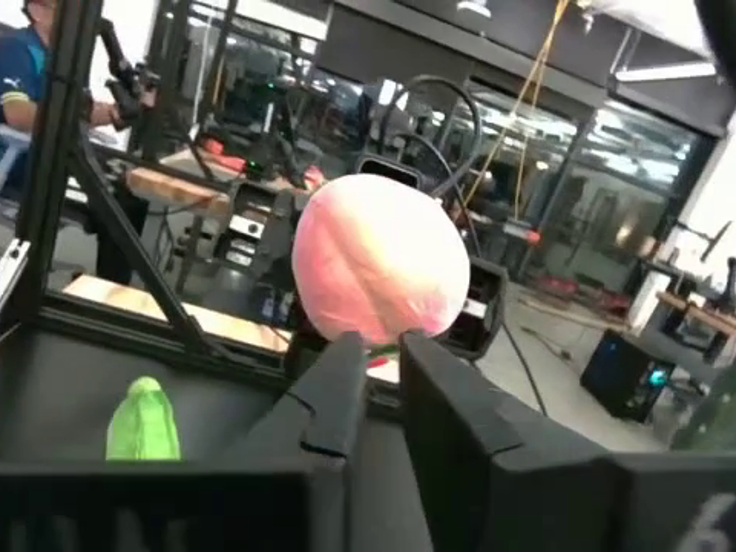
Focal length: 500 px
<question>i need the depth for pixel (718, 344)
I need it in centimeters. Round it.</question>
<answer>335 centimeters.</answer>
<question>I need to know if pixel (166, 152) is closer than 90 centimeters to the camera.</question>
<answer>No.</answer>
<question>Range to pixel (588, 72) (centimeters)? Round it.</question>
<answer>409 centimeters.</answer>
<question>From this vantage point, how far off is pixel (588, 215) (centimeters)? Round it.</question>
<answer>445 centimeters.</answer>
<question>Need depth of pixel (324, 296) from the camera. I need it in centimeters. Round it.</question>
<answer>17 centimeters.</answer>
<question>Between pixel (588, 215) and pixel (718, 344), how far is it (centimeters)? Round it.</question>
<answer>152 centimeters.</answer>
